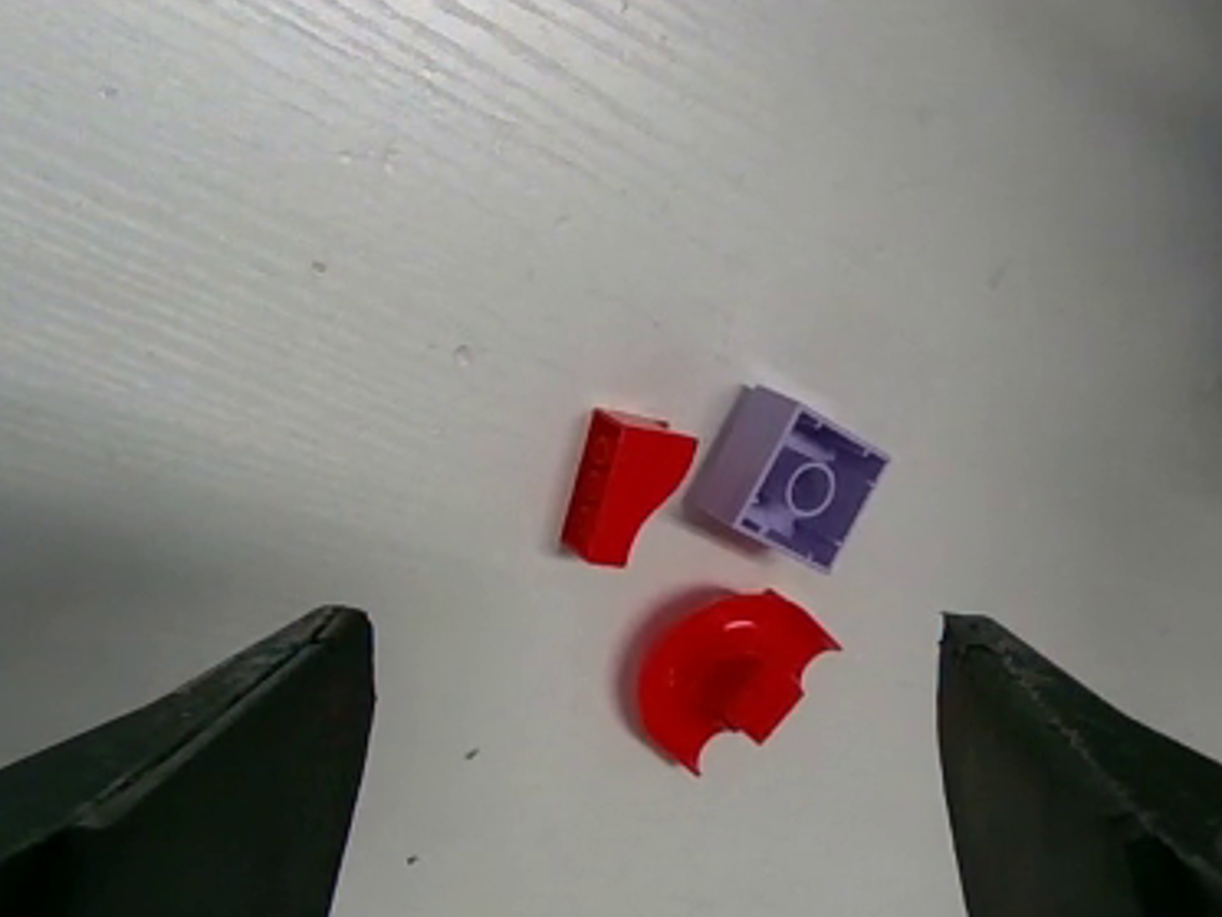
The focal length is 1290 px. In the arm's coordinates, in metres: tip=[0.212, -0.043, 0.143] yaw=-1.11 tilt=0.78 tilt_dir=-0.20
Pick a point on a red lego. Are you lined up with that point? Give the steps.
Red lego: at (635, 458)
Going straight down, the gripper lands at: (328, 410)
Gap right in the image ≈ 0.061 m
Gap up in the image ≈ -0.015 m
Image right, in the arm's axes = (cos(yaw), sin(yaw)) = (cos(-1.11), sin(-1.11)) = (0.445, -0.896)
Image up, in the arm's axes = (-sin(yaw), cos(yaw)) = (0.896, 0.445)
Move = gap right × image right + gap up × image up = 0.061 × (0.445, -0.896) + (-0.015) × (0.896, 0.445) = (0.014, -0.061) m
New position = tip + move = (0.212, -0.043) + (0.014, -0.061) = (0.226, -0.104) m
Length of the move = √(0.014² + (-0.061)²) = 0.063 m
Lined up (within 0.02 m)? 0.063 ≥ 0.02, so no
